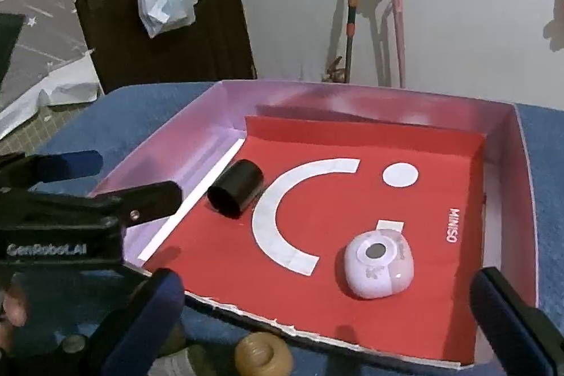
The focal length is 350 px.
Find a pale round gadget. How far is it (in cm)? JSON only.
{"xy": [379, 257], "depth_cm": 21.8}
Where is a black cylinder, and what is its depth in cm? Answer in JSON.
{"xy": [240, 183], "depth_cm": 28.8}
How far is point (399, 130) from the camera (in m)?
0.330
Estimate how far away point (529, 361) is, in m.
0.066
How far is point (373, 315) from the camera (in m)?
0.212
